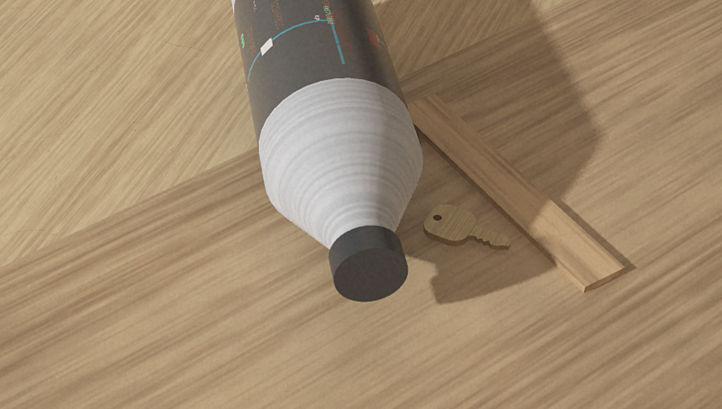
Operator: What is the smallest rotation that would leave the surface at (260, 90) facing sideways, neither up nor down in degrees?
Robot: 28
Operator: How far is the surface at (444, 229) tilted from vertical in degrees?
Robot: 90
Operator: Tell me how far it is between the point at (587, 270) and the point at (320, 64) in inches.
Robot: 5.8
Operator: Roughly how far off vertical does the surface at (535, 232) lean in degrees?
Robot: 89
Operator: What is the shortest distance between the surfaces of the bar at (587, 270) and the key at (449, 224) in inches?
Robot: 0.3
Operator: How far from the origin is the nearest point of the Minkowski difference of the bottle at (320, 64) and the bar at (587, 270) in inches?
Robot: 0.6
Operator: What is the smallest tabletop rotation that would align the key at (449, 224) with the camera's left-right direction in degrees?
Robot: 28
